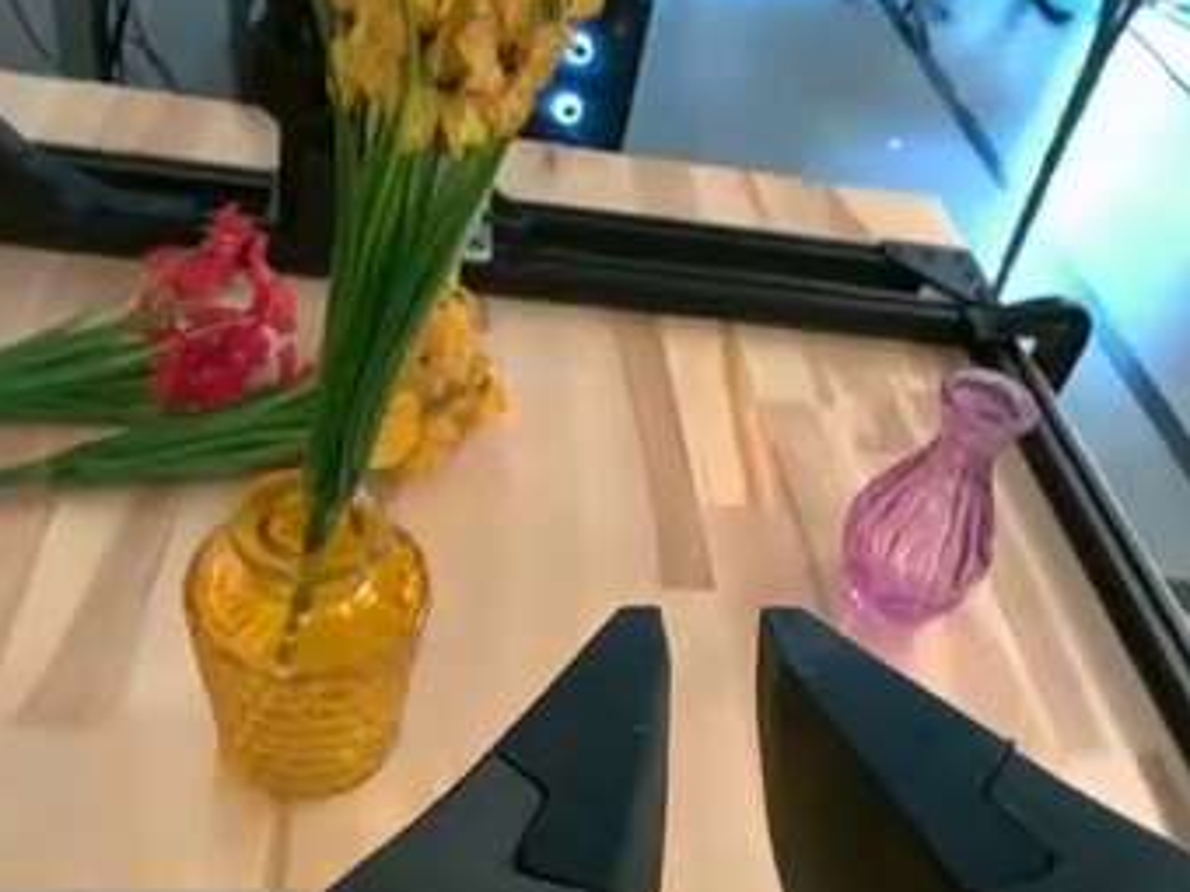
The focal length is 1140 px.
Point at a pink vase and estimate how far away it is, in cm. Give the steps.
Position in the image: (918, 522)
Edges: (886, 469), (992, 522)
Size in the image = √((992 - 886)² + (522 - 469)²) = 119 px
Actual size ≈ 4.7 cm
Distance = focal length × actual size / size in the image = 1140 × 4.7 / 119 = 45.0 cm
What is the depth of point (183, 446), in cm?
46.5
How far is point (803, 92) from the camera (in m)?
3.10
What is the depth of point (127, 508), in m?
0.45
